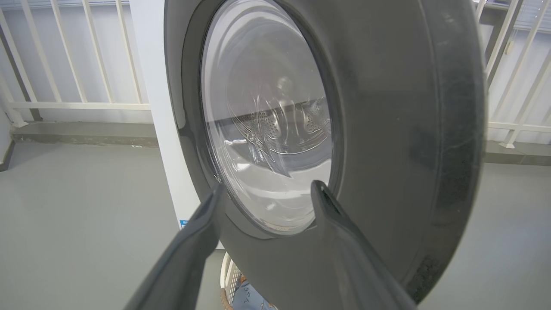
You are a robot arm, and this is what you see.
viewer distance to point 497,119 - 125 cm
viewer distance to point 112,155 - 117 cm
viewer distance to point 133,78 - 122 cm
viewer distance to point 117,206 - 80 cm
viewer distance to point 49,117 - 137 cm
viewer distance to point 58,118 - 137 cm
